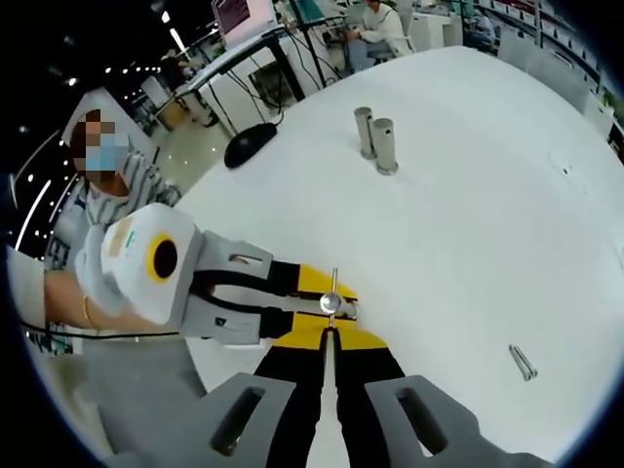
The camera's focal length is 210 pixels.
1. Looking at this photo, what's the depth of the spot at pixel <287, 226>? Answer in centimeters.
The camera is 23.0 centimeters from the spot at pixel <287, 226>.
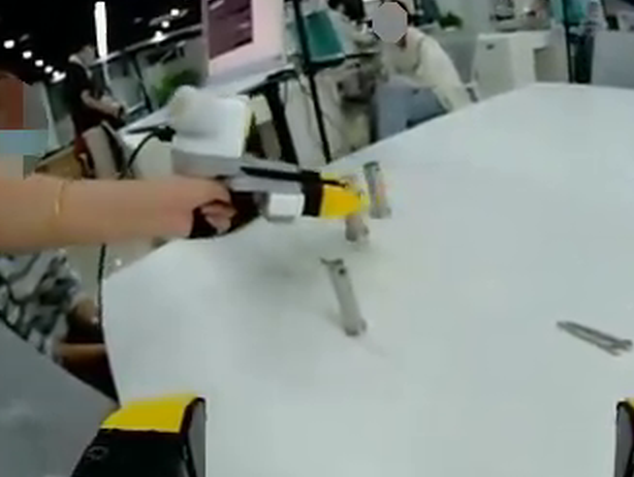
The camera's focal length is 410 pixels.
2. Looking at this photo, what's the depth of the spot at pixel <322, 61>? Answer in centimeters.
The camera is 189.0 centimeters from the spot at pixel <322, 61>.
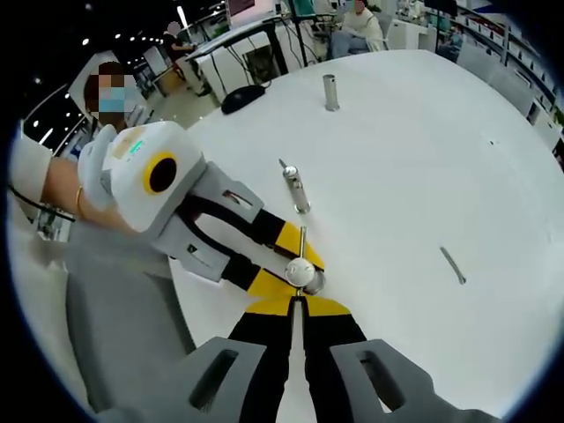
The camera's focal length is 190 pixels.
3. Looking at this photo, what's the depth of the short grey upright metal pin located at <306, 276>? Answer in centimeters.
The camera is 11.3 centimeters from the short grey upright metal pin located at <306, 276>.
